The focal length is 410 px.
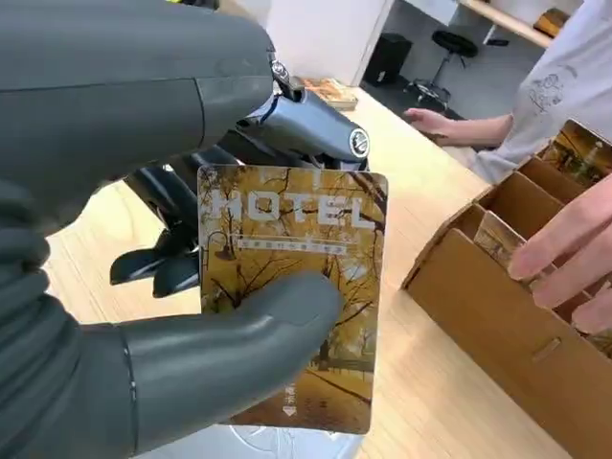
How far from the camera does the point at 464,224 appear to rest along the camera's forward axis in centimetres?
27.0

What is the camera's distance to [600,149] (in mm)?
249

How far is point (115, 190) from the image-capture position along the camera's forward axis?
286mm

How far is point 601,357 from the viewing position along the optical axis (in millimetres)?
205

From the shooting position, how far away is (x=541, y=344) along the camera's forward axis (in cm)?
22.9

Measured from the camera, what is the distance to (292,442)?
0.609ft

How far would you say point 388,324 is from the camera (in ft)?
0.881

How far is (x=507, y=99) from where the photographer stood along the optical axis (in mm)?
1945

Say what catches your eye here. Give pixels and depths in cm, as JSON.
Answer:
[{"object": "card box", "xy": [535, 354], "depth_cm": 23.2}]
